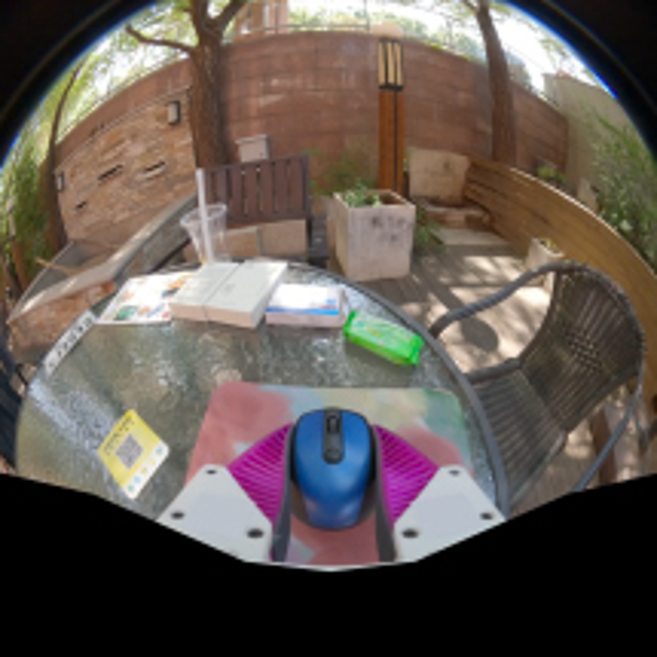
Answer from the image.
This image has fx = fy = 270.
> Which is further off, the spot at <239, 530> or the spot at <386, 181>?
the spot at <386, 181>
> Along the viewing direction, how far away is the spot at <508, 404>, in centimeters?
59.2 centimetres
> The spot at <542, 380> from the spot at <255, 426>, distance, in centimeters?
79.1 centimetres
> is the camera less than 50 centimetres away from the spot at <417, 365>
Yes or no?
yes
> Estimate depth: the spot at <255, 426>. (Unit: centimeters)
23.5 centimetres
